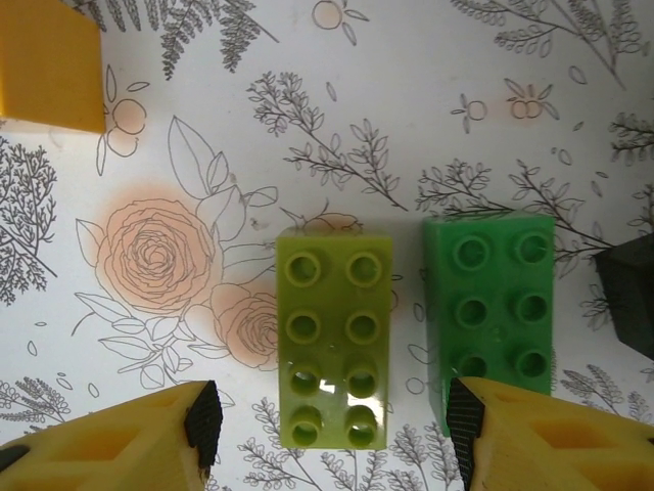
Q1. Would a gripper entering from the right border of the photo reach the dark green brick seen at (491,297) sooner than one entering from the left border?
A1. Yes.

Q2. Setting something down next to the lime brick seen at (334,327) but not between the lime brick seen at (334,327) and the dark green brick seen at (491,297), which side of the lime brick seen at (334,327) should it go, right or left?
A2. Left.

